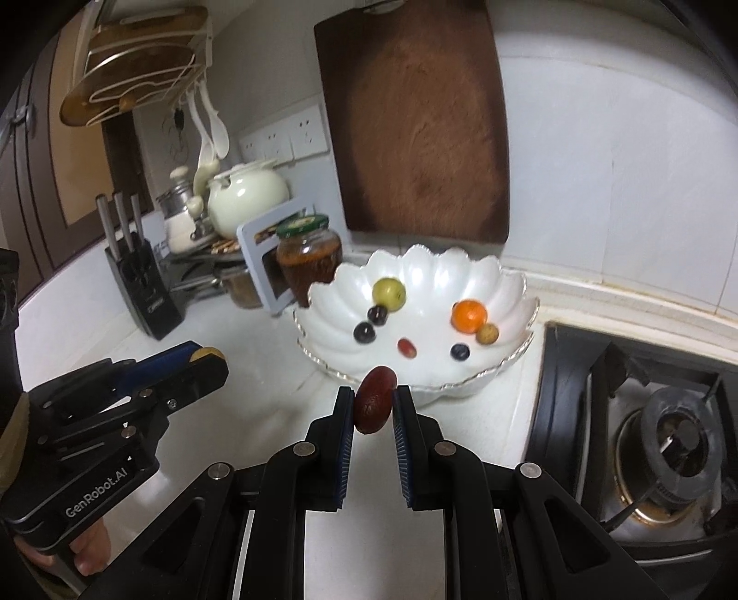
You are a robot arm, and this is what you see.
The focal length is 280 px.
Along the camera's viewing axis, the oblong dark red jujube located at x=375, y=399 is 117 millimetres out.
When point x=512, y=177 and point x=153, y=262 are compared by distance to the camera, the closer is point x=512, y=177.
In terms of distance to the camera, between point x=297, y=288 and point x=496, y=166 the larger belongs to point x=297, y=288.
